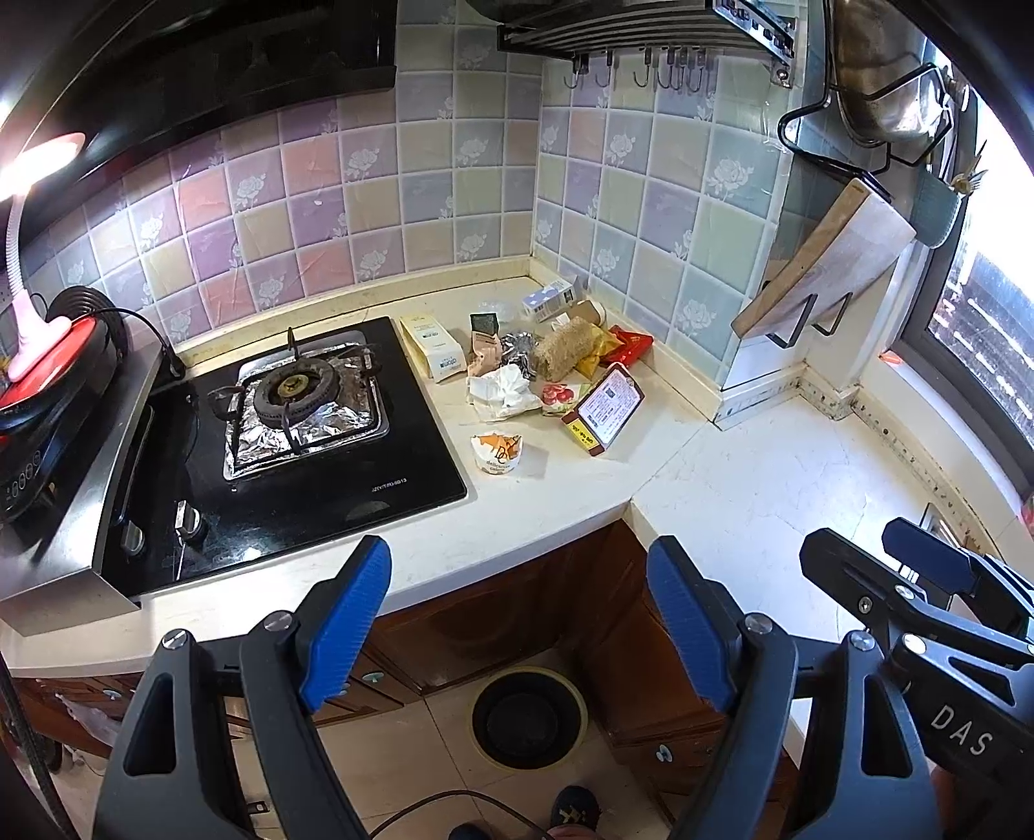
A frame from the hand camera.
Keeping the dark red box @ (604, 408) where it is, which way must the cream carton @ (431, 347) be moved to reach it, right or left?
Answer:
Right.
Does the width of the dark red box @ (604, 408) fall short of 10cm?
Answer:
Yes.
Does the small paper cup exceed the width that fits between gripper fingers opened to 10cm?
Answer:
No.
